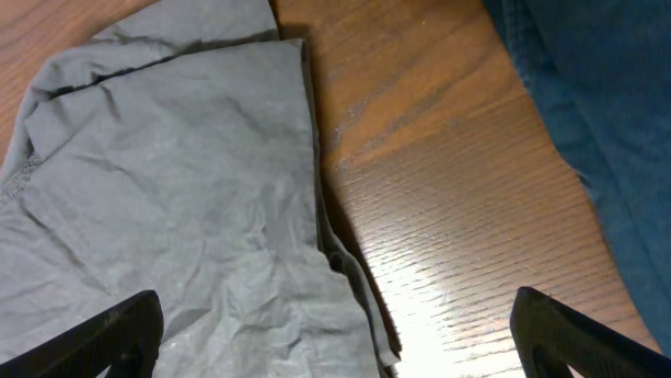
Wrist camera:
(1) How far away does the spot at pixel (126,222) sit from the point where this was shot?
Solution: 28.7 cm
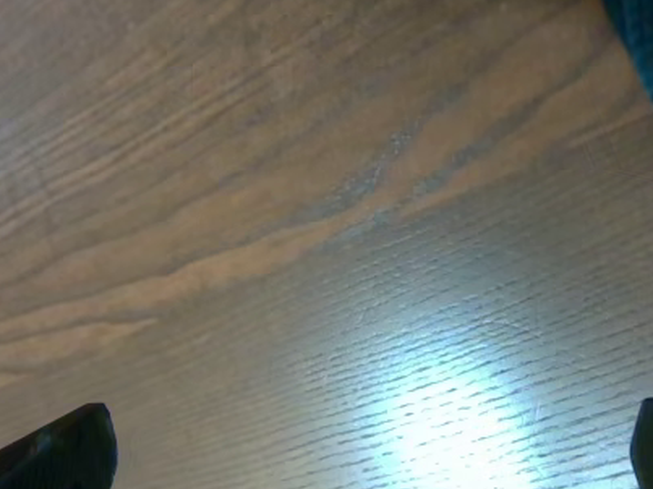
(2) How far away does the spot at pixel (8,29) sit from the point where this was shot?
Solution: 27.5 cm
